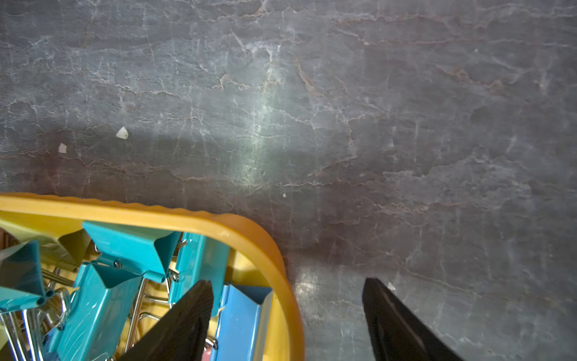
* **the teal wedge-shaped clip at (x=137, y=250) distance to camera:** 12 cm
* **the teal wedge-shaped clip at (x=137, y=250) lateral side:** Left
